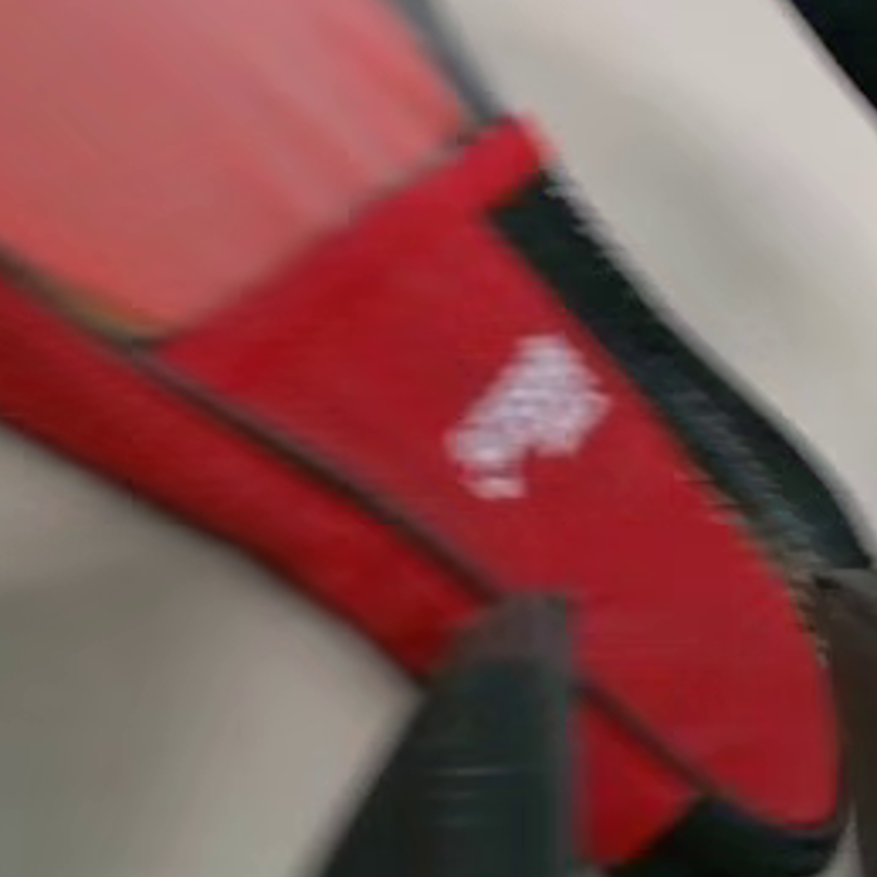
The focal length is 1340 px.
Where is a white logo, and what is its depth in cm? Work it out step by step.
Location: (546, 401)
Edge pixels: (486, 391), (567, 453)
Span in the image = √((567 - 486)² + (453 - 391)²) = 102 px
Actual span ≈ 1.5 cm
Distance = focal length · actual span / span in the image = 1340 · 1.5 / 102 = 19.7 cm
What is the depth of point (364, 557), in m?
0.17
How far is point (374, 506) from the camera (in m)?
0.17
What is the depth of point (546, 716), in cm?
8.0
